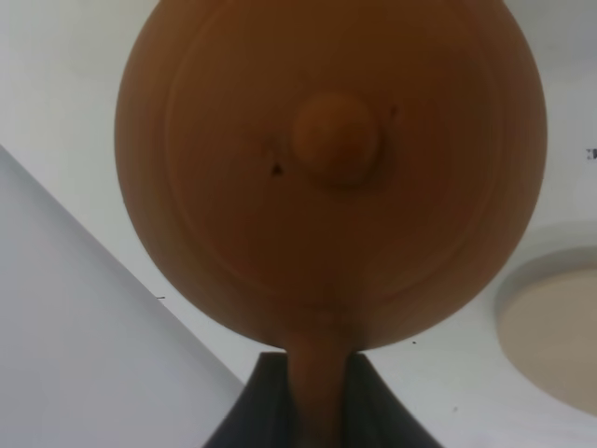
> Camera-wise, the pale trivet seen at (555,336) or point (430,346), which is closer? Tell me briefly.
The pale trivet seen at (555,336) is closest.
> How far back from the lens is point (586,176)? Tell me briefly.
About 19.7 centimetres.
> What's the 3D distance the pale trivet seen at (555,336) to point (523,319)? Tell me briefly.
1.5 centimetres or so.
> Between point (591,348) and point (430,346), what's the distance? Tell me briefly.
~8.6 centimetres
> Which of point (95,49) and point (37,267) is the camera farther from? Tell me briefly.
Point (37,267) is the more distant one.
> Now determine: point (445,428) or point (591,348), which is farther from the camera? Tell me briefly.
Looks like point (445,428).
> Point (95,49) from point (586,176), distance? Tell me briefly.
Estimated: 20.2 centimetres.
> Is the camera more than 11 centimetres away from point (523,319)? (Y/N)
Y
